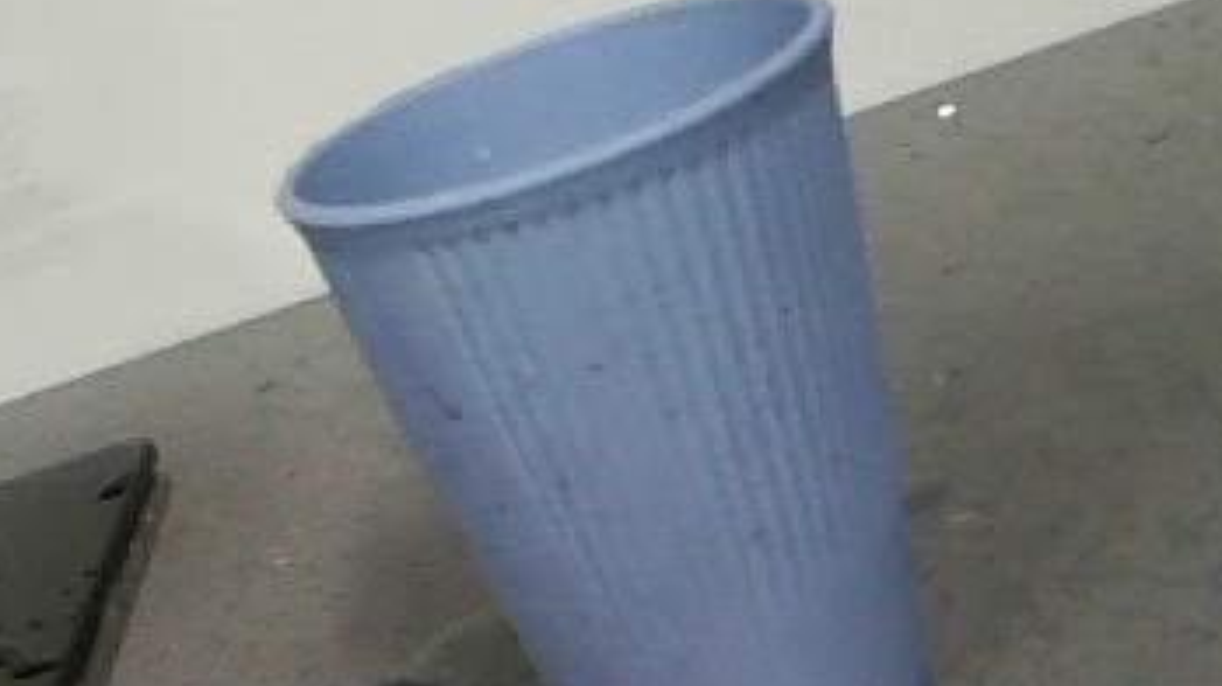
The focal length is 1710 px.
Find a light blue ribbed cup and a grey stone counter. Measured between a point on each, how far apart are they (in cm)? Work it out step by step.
Light blue ribbed cup: pixel (632, 432), depth ~ 22.4 cm
Grey stone counter: pixel (1192, 607), depth ~ 26.1 cm
Offset in the image plane ~ 9.4 cm
Depth offset = 26.1 - 22.4 = 3.7 cm
Distance = sqrt(offset in the image plane**2 + depth offset**2) = sqrt(9.4**2 + 3.7**2) = 10.1 cm
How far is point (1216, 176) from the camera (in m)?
0.409
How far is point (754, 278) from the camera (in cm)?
21.9
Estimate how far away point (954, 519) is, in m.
0.309
